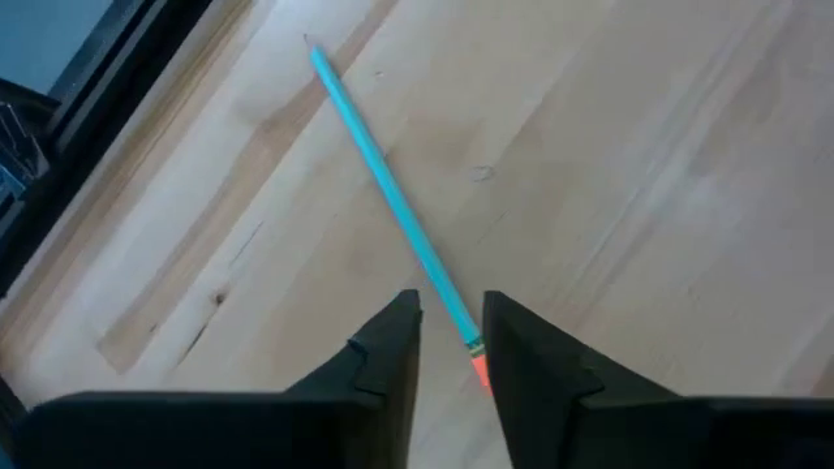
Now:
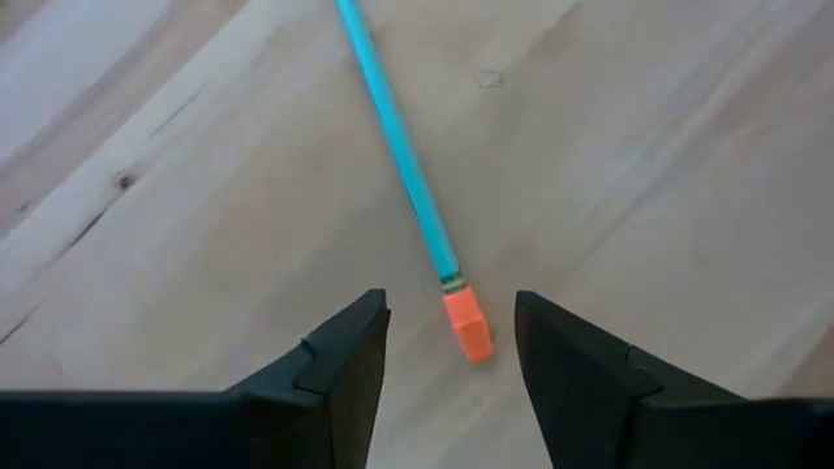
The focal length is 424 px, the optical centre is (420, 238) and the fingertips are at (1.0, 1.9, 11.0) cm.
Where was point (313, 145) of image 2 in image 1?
[350, 250]
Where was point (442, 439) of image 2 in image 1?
out of view
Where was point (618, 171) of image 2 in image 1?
[608, 226]
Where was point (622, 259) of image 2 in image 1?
[625, 303]
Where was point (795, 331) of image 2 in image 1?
[802, 352]
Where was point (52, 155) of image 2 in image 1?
[168, 287]
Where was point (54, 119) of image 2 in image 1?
[164, 263]
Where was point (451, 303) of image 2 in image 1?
[478, 365]
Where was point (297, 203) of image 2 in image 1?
[344, 298]
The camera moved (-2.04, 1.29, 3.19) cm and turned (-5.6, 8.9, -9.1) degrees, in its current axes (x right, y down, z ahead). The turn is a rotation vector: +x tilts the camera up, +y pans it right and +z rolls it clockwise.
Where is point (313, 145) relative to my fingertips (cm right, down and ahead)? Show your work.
Match in image 1: (350, 250)
Lens distortion: small
Corrected for the turn = (350, 250) rotated by (5.6, -8.9, 9.1) degrees = (282, 191)
Disparity in y = 191 - 145 = 46 px
Pixels from centre = 191 - 238 = -47 px
Depth = (focal length × move down - pixels from centre × move ahead) / disparity = (424 × 1.29 - (-47) × 3.19) / 46 = (546.96 - (-149.93)) / 46 = 696.89 / 46 = 15.1 cm
Right of the camera = (x - centre x) × depth / focal length = (313 - 420) × 15.1 / 424 = -3.8 cm
Down from the camera = (y - centre y) × depth / focal length = (145 - 238) × 15.1 / 424 = -3.3 cm
From the fingertips = (right, down, depth) - fingertips = (-3.8, -3.3, 15.1) - (1.0, 1.9, 11.0) = (-4.8, -5.2, 4.1) cm
Would closing now pinch that exact spot? no
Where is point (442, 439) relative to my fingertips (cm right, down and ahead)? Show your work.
Match in image 1: out of view, so can't triangulate
Depth ≈ 13.9 cm
Right of the camera = (x - centre x) × depth / focal length = (442 - 420) × 13.9 / 424 = 0.7 cm
Down from the camera = (y - centre y) × depth / focal length = (439 - 238) × 13.9 / 424 = 6.6 cm
From the fingertips = (right, down, depth) - fingertips = (0.7, 6.6, 13.9) - (1.0, 1.9, 11.0) = (-0.3, 4.7, 2.9) cm
Would closing now pinch that exact spot? no
